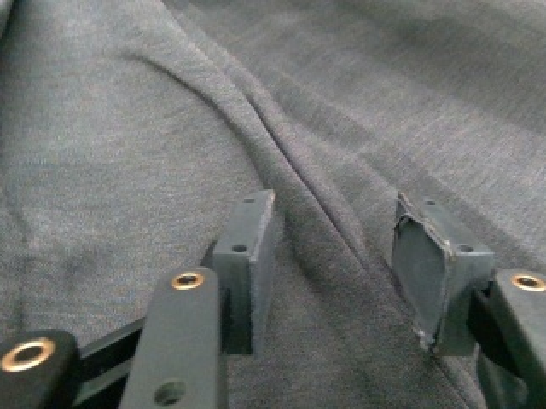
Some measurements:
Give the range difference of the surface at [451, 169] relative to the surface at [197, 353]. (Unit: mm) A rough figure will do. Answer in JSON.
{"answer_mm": 103}

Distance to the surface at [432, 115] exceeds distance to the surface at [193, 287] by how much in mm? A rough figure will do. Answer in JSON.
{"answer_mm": 108}

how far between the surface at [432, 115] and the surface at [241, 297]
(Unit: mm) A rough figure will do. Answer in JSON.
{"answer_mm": 148}

